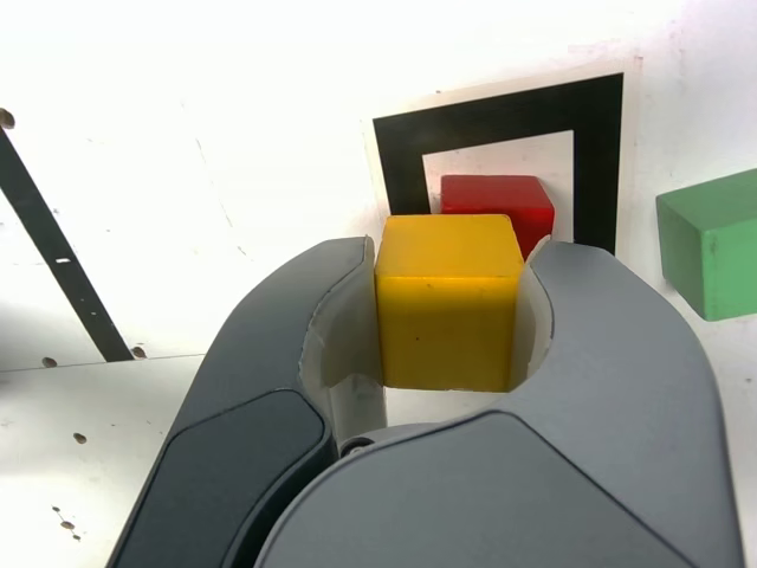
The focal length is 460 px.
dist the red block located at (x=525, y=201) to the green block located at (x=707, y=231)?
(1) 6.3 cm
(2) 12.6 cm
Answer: (1) 6.3 cm
